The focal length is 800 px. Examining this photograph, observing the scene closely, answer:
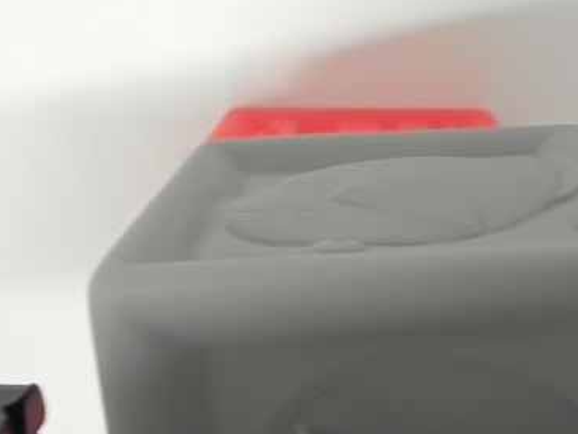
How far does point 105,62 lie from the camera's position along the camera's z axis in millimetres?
165

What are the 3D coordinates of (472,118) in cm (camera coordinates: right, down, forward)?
(3.7, -2.0, 15.8)

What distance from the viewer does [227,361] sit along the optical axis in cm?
6.5

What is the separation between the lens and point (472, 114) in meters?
0.159

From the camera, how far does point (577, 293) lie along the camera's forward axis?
0.205ft

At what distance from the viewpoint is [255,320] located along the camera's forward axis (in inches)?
2.53

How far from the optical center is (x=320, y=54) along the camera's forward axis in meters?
0.160

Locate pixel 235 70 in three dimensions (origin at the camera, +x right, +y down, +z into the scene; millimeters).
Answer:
(-11, -30, 163)

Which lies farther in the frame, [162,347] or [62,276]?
[62,276]

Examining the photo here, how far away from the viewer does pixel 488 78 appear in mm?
158

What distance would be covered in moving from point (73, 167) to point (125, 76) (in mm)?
23

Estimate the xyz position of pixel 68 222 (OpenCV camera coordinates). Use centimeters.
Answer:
(-4.7, 0.1, 17.7)

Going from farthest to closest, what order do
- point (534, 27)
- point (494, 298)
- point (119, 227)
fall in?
point (119, 227), point (534, 27), point (494, 298)

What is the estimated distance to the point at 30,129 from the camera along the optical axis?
0.561 feet

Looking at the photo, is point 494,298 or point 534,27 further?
point 534,27

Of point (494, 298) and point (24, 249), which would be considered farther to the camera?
point (24, 249)

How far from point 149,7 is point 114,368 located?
0.110m

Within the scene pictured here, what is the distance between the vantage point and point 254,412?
0.221 ft

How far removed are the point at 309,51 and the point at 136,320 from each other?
0.346 feet

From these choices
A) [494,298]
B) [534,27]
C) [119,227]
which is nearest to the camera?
[494,298]
